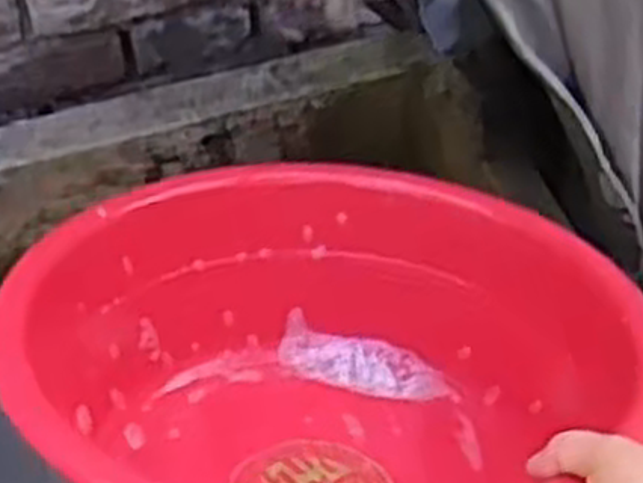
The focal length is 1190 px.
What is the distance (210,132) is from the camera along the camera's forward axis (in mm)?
1017

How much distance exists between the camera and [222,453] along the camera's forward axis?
2.312 feet

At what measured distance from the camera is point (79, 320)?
2.284ft

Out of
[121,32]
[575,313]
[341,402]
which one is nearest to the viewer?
[575,313]

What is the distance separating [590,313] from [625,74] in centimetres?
18.4

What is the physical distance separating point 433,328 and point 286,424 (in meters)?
0.117

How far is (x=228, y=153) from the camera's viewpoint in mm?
1027

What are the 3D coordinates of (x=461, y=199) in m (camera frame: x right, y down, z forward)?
(0.086, -0.025, 0.734)

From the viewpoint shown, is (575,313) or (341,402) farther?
(341,402)

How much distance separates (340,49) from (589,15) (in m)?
0.373

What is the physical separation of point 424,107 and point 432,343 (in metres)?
0.317

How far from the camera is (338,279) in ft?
2.586

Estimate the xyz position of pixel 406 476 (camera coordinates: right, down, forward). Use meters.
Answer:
(0.052, 0.142, 0.711)

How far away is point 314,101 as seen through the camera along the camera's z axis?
1.028m

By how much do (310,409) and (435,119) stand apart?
36.0cm

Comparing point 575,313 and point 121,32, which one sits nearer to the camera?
point 575,313

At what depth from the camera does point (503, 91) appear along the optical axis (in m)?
0.926

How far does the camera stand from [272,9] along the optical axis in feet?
3.656

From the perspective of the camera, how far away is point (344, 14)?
0.744 metres

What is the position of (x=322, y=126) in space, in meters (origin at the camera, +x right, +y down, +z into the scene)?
(0.001, -0.098, 1.039)

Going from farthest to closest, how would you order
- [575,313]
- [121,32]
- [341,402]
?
[121,32]
[341,402]
[575,313]

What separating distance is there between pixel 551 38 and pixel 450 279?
16.0 centimetres

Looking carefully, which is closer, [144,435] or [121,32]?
[144,435]
